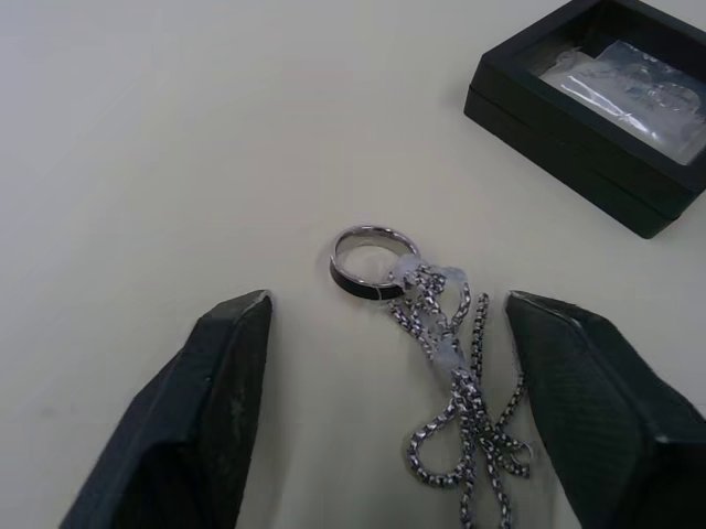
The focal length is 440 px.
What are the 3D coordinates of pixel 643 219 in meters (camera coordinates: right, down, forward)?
(0.079, -0.012, 0.117)

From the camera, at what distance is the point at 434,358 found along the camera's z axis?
0.325ft

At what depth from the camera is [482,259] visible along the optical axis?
0.371 ft

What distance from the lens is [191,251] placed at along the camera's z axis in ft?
0.371

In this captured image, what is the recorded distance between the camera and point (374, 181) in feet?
0.410

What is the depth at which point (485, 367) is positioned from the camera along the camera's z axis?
9.9 centimetres

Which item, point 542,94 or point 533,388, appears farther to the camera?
point 542,94

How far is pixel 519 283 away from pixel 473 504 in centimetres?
5.2

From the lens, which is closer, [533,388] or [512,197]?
[533,388]

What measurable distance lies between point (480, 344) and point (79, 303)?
97 millimetres

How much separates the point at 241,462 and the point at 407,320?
49 millimetres

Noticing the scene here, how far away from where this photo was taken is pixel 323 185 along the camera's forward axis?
0.406 feet

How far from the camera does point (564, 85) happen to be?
140mm

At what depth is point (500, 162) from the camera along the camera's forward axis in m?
0.133

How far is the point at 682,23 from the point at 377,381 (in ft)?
0.488

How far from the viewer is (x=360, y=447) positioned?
91mm

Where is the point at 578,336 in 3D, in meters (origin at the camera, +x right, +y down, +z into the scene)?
(0.036, 0.011, 0.069)

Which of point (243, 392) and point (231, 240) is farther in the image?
point (231, 240)

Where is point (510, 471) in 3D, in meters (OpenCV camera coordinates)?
(0.032, 0.042, 0.088)

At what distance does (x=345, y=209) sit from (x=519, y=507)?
0.080m

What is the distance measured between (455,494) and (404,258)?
53 mm
